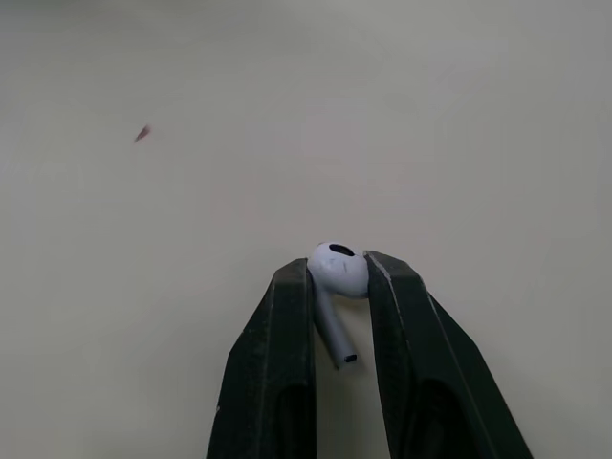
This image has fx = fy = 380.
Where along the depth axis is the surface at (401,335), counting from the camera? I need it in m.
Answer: approximately 0.066m
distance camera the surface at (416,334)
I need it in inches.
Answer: approximately 2.6in
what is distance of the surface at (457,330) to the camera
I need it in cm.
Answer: approximately 6.7cm
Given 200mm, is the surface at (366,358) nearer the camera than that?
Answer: yep
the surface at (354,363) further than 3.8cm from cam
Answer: yep
